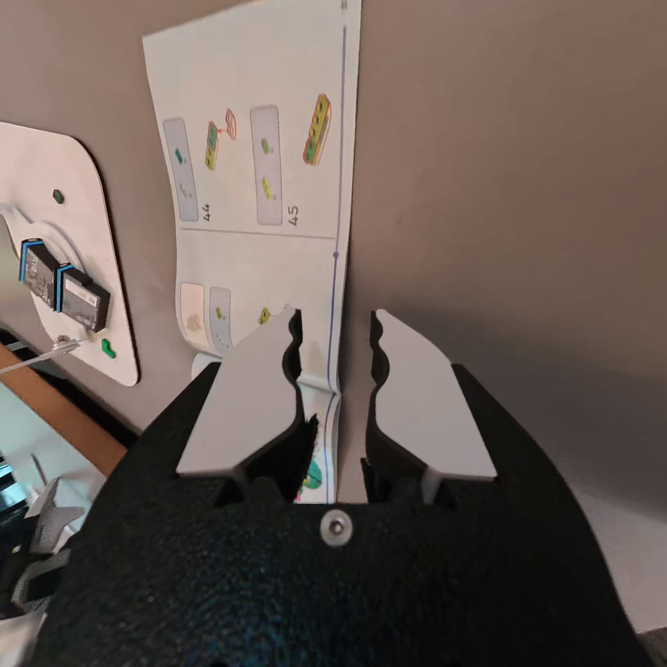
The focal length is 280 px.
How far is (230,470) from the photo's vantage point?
6.2 centimetres

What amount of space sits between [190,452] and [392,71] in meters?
0.15

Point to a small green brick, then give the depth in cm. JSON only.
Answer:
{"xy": [108, 348], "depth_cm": 28.7}

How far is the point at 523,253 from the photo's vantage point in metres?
0.12

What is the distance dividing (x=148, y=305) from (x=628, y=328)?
30.5cm

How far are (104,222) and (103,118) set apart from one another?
7.0 centimetres

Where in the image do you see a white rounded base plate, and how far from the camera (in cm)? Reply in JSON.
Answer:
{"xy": [90, 216], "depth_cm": 22.3}

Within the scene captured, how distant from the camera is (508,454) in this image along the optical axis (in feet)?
0.22

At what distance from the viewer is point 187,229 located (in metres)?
0.19

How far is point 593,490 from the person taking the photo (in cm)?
13.8

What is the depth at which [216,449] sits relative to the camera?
0.07m

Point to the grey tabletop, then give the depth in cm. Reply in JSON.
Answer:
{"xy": [505, 180], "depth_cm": 11.0}

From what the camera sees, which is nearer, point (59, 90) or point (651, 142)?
point (651, 142)

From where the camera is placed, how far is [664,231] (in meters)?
0.10

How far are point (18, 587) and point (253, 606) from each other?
51.7 cm

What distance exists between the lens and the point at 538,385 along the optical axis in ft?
0.43

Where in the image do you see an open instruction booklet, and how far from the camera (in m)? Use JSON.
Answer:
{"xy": [260, 180], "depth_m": 0.153}

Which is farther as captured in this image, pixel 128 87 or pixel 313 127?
pixel 128 87

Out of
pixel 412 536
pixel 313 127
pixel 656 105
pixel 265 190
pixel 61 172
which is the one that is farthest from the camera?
pixel 61 172

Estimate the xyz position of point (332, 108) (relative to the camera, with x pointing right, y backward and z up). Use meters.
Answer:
(0.000, -0.126, 0.101)

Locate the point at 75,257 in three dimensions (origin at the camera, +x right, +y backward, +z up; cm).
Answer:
(-22.7, -24.7, 6.7)
